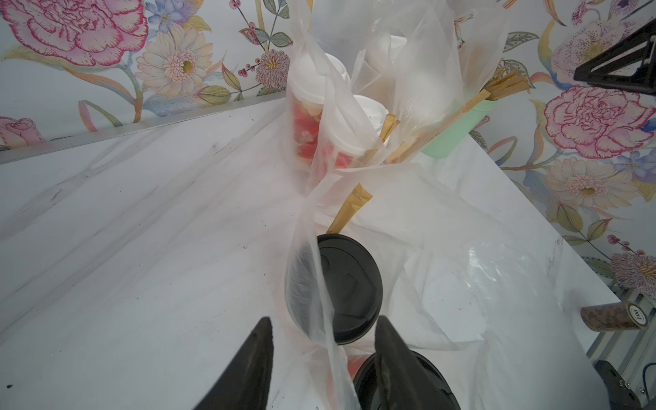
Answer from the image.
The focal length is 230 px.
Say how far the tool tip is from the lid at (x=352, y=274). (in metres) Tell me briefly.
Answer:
Roughly 0.113 m.
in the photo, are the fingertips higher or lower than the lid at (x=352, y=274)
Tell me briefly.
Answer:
In the photo, the fingertips appear lower than the lid at (x=352, y=274).
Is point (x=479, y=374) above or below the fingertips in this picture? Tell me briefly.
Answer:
In the picture, point (x=479, y=374) is below the fingertips.
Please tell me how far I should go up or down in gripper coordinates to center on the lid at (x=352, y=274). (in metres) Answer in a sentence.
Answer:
Move the gripper 0.060 m down.
